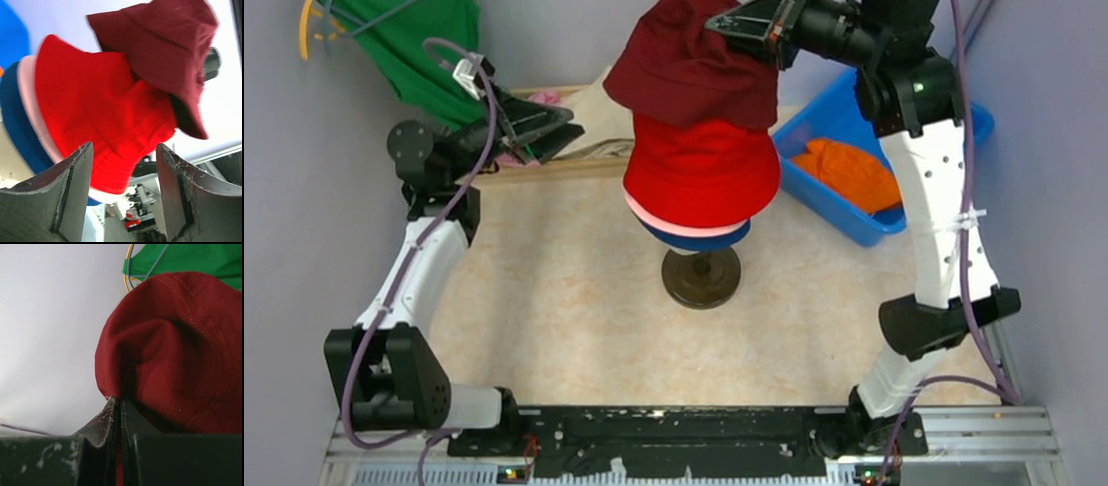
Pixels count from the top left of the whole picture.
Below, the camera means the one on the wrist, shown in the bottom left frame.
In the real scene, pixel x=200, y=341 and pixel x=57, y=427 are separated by 85.2 cm, point to point.
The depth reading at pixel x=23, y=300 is 69.3 cm.
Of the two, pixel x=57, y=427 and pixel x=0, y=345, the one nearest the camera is pixel x=0, y=345.
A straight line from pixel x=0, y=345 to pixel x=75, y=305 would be 31.5 cm long.
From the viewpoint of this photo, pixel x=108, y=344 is 15.6 cm away.
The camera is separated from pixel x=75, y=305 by 71.8 cm.
